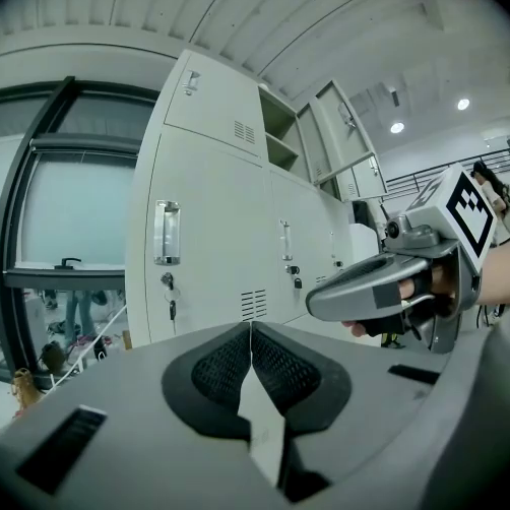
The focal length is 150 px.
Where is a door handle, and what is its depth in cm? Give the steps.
Position in the image: (166, 231)
Edge pixels: (153, 233), (179, 233)
Span in pixels = 179 - 153 = 26 px
True span: about 4.3 cm
Distance from the camera = focal length * true span / span in pixels = 150 * 4.3 / 26 = 24.8 cm
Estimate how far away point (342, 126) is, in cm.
42.4
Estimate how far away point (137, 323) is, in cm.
19.3
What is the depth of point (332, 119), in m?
0.455
